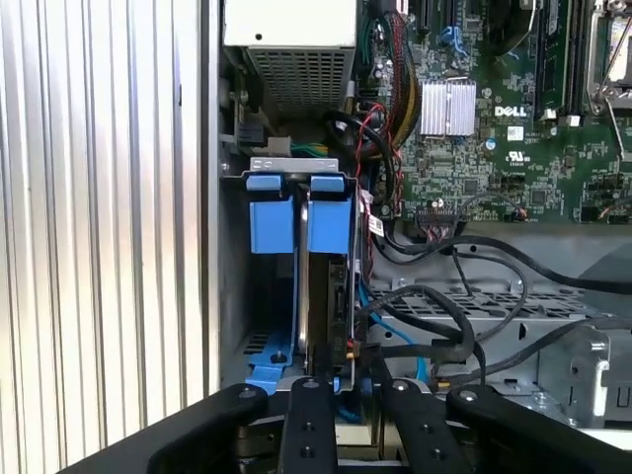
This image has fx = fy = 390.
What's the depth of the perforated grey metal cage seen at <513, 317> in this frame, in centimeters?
The perforated grey metal cage seen at <513, 317> sits about 26.1 cm away.
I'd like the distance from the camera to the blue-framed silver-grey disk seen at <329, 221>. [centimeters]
The depth is 19.8 cm.
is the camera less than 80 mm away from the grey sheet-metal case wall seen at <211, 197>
no
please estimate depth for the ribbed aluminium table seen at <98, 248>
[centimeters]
It's about 35.5 cm away.
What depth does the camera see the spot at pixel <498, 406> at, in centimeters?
Looks like 9.4 cm.
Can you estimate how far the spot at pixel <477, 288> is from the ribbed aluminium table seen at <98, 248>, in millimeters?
Roughly 346 mm in a straight line.
